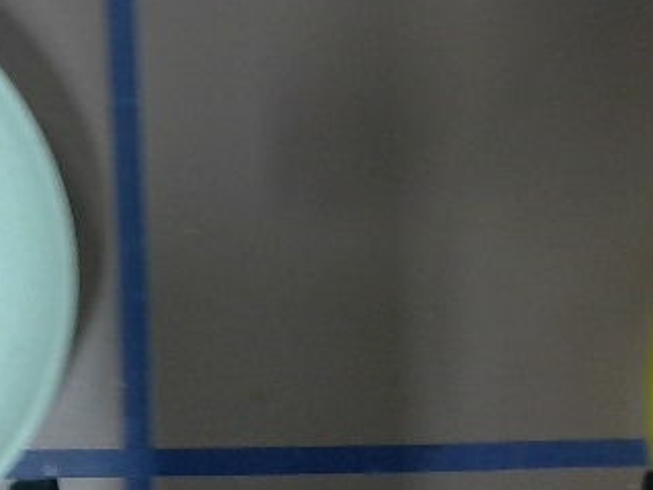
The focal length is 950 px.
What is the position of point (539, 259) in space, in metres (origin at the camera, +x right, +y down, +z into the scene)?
(0.071, 0.004, 0.325)

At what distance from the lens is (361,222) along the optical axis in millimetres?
317

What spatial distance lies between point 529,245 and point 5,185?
0.17 m

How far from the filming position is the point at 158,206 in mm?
310

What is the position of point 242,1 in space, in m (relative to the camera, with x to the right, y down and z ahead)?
(-0.027, -0.078, 0.299)

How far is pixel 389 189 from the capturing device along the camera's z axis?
0.32m

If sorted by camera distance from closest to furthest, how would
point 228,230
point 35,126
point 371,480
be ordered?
point 35,126
point 228,230
point 371,480

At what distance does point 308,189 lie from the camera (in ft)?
1.03

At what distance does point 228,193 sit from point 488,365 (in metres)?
0.11

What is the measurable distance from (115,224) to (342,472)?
0.379 feet

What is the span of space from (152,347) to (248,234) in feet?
0.17

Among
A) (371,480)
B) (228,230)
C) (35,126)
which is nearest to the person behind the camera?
(35,126)

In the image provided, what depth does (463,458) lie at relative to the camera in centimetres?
33.8

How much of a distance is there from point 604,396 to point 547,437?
24 millimetres

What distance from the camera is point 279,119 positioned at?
308mm

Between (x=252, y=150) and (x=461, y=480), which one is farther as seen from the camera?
(x=461, y=480)

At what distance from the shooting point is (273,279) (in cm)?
31.9

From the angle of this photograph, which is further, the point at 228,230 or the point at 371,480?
the point at 371,480

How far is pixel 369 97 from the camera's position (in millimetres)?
309

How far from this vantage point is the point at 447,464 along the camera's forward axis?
13.30 inches

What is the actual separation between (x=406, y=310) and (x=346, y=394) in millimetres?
35

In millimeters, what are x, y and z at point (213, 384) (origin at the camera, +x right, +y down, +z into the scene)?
(-38, 47, 325)
